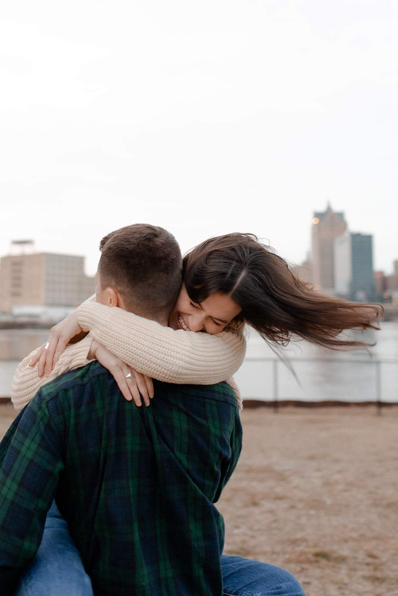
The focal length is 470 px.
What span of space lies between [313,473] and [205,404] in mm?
5130

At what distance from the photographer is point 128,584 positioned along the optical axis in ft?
3.56

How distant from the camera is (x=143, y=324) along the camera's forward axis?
1236 mm

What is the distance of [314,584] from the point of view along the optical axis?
3.05 m

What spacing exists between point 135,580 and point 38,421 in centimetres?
43

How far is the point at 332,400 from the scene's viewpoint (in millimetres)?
11953

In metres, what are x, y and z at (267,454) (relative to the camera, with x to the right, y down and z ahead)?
(0.99, 2.26, 6.83)

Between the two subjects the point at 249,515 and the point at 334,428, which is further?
the point at 334,428

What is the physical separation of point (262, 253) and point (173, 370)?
535mm

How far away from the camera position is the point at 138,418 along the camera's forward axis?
1.12m

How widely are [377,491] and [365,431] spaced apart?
384 centimetres

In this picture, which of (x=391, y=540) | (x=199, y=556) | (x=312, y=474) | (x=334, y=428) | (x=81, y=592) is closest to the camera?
(x=81, y=592)

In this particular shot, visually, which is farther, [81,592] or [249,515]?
[249,515]

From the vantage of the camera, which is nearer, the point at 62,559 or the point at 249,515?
the point at 62,559

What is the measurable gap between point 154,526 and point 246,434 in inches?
289

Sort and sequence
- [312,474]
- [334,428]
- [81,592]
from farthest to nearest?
[334,428] > [312,474] > [81,592]

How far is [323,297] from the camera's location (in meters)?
1.53

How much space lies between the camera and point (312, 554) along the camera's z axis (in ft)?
11.5

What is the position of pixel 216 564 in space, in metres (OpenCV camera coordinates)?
(0.04, 0.68, 1.20)

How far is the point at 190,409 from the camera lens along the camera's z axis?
1207 mm

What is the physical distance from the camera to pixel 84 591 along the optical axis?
1.00m

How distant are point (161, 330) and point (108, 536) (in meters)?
0.50

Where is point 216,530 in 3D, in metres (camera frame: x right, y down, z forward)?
(0.04, 0.59, 1.20)
